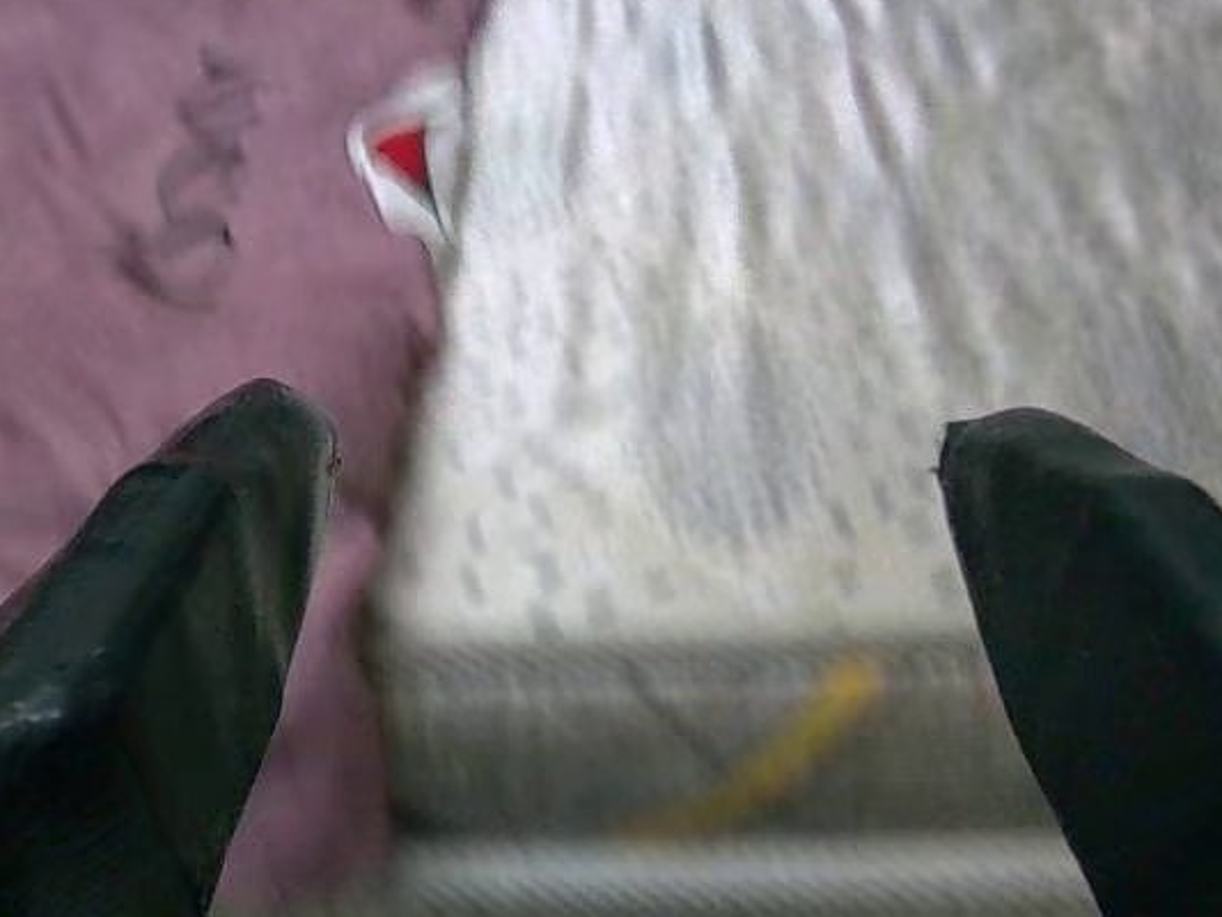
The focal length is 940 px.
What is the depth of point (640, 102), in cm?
46.7
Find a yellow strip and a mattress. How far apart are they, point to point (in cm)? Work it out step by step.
Yellow strip: pixel (842, 698), depth ≈ 25.1 cm
Mattress: pixel (876, 152), depth ≈ 42.3 cm
Gap in the image plane ≈ 20.3 cm
Depth gap = 42.3 − 25.1 = 17.2 cm
Straight-line distance = √(gap in the image plane² + depth gap²) = √(20.3² + 17.2²) = 26.6 cm
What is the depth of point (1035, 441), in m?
0.087
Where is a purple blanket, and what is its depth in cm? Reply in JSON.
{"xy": [102, 221], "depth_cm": 36.6}
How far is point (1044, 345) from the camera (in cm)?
32.9
